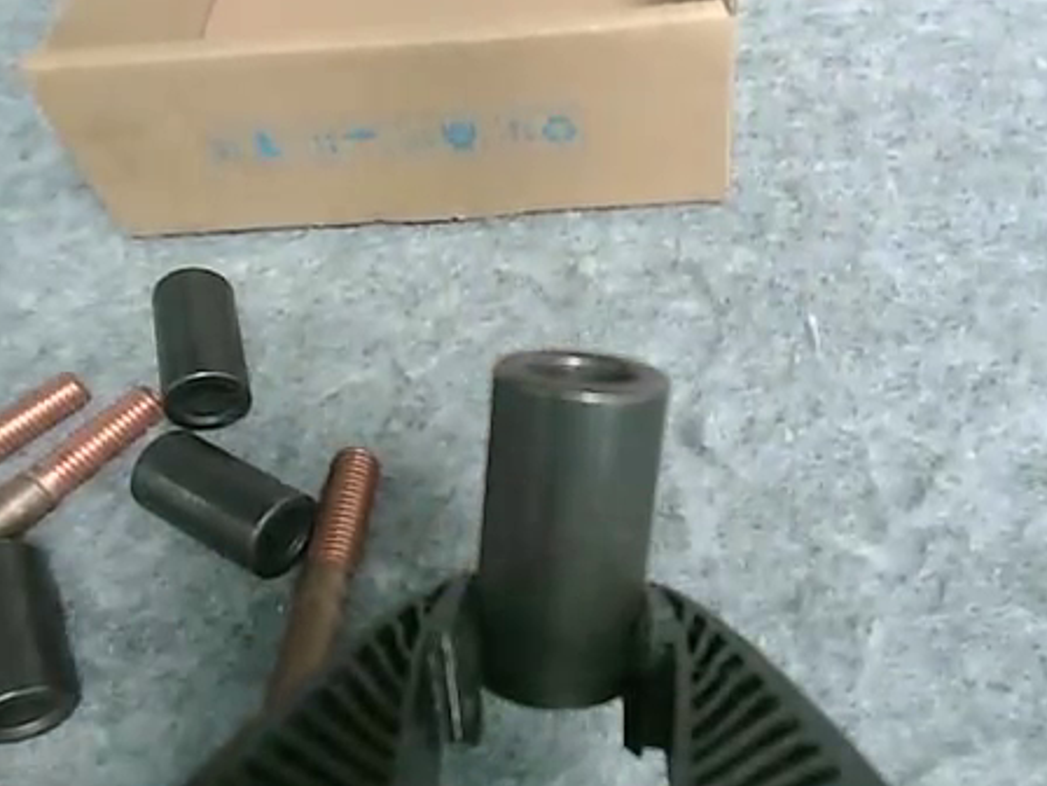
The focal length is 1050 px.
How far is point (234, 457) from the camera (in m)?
0.211
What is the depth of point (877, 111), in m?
0.266
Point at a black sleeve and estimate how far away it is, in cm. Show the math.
Pixel: (573, 515)
Endpoints: (541, 706), (584, 351)
Size in pixels = √((584 − 541)² + (706 − 351)²) = 358 px
True size ≈ 3.8 cm
Distance from the camera = focal length × true size / size in pixels = 1050 × 3.8 / 358 = 11.1 cm
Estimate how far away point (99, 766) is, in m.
0.186
